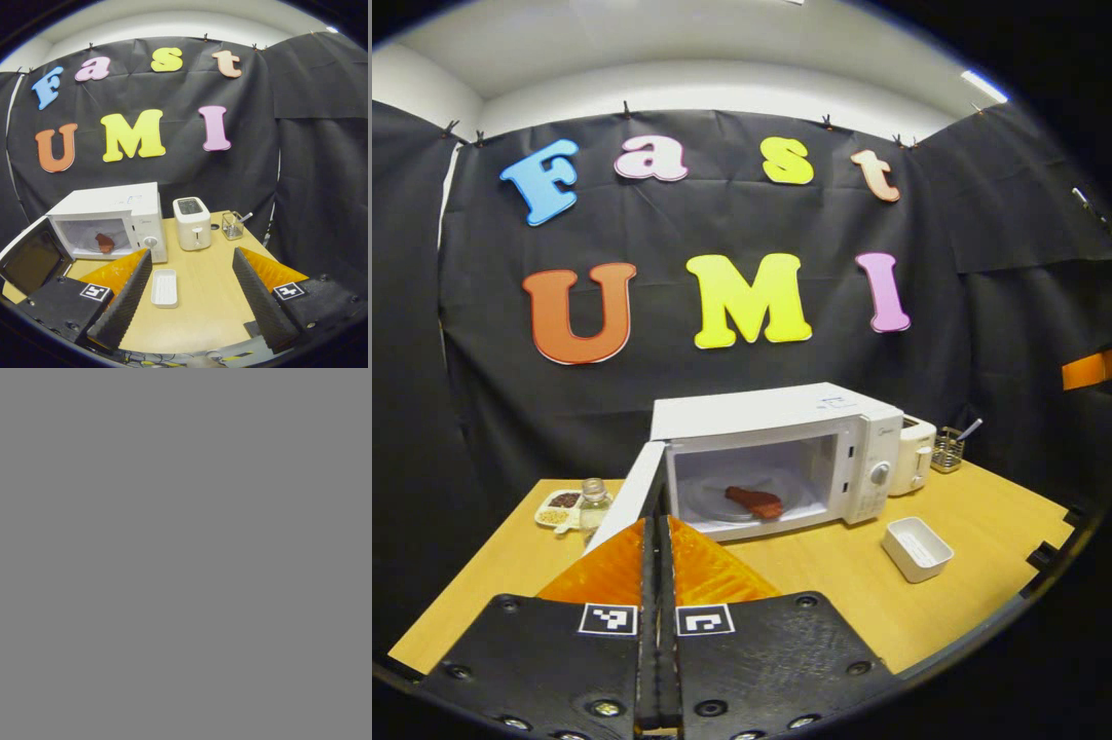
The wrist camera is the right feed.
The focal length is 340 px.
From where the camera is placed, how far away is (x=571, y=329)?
749 millimetres

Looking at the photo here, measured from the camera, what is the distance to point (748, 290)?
906mm

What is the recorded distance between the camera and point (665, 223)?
0.823m

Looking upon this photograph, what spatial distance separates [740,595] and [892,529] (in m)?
0.505

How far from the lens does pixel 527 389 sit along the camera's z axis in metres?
0.702

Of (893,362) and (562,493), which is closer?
(562,493)

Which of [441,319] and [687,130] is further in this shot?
[687,130]

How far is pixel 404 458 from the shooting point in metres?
0.414

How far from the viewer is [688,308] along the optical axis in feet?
2.811

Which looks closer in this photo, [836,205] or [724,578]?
[724,578]

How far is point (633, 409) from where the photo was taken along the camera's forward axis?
2.670 feet

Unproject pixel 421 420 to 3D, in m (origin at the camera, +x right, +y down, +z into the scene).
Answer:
(-0.738, 0.139, 0.485)

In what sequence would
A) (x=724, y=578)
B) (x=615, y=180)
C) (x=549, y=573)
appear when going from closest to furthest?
(x=724, y=578) → (x=549, y=573) → (x=615, y=180)

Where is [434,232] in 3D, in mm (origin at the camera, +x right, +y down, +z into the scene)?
(-768, -434, 496)

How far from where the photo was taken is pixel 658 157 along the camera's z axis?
79.6 cm

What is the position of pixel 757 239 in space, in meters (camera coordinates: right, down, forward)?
(0.062, -0.437, 0.905)

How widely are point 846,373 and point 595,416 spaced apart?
744 mm

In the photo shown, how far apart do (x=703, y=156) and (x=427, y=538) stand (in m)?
1.495

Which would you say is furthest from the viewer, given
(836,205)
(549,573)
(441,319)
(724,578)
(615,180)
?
(836,205)

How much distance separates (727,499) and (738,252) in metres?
0.731

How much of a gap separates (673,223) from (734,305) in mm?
320

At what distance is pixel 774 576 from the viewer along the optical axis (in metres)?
0.399

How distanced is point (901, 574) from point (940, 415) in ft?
2.789
